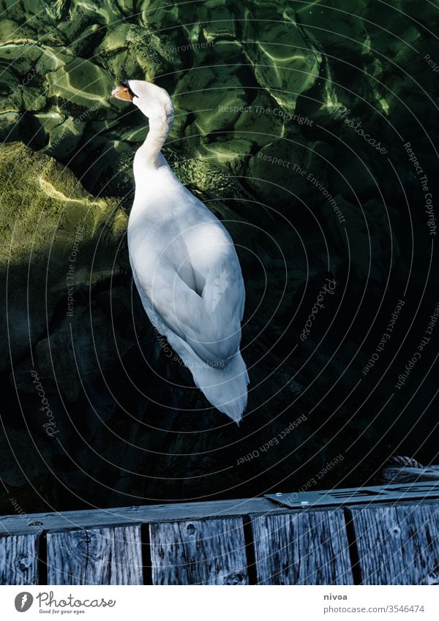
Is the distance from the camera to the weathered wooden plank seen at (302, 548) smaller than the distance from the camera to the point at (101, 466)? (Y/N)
Y
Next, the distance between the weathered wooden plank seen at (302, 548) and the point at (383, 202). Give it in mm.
Around 952 millimeters, point to point.
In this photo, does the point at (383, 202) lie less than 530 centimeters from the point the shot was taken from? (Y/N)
Y
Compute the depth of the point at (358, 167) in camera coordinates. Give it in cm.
That's 221.1 centimeters.
